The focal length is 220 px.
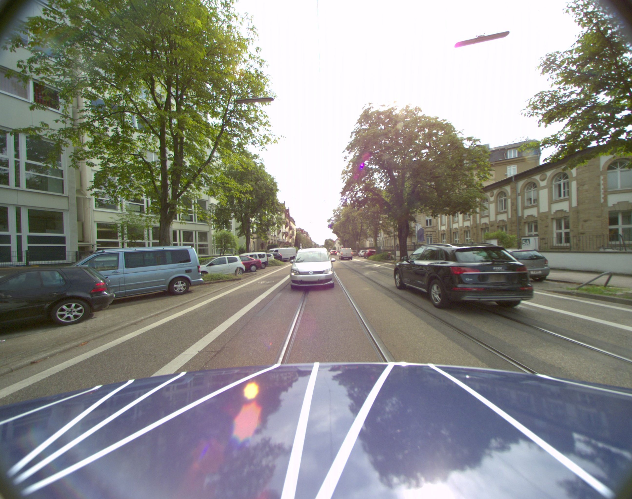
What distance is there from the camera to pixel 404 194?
24.0 m

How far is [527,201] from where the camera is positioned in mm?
20521

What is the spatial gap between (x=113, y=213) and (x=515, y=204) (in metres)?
35.0

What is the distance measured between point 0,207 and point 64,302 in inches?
429

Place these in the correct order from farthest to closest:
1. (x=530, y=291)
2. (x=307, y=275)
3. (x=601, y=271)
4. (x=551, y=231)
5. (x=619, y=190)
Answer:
(x=551, y=231) → (x=619, y=190) → (x=601, y=271) → (x=307, y=275) → (x=530, y=291)

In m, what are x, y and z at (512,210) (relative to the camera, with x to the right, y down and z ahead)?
(19.09, -4.03, 21.71)

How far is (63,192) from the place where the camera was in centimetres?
1265

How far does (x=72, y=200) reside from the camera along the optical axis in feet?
41.0

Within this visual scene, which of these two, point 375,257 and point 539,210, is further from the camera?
point 375,257

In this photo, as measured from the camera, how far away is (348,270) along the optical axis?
17811 mm

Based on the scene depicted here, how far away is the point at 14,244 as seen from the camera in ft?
35.6

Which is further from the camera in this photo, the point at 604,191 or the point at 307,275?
the point at 604,191

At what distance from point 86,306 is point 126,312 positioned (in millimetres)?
1629

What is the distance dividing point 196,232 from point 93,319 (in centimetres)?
2044

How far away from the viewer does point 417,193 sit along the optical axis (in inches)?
766

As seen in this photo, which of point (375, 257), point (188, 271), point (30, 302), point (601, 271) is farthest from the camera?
point (375, 257)

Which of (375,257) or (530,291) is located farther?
(375,257)

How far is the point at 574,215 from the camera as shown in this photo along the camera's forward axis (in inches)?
649

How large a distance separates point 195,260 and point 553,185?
86.9 ft

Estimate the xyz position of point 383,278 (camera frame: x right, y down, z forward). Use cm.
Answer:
(374, 148, 1246)

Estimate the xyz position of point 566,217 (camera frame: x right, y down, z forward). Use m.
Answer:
(19.34, -2.64, 17.20)

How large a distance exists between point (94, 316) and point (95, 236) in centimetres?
1502

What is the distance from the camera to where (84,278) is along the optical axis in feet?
18.6
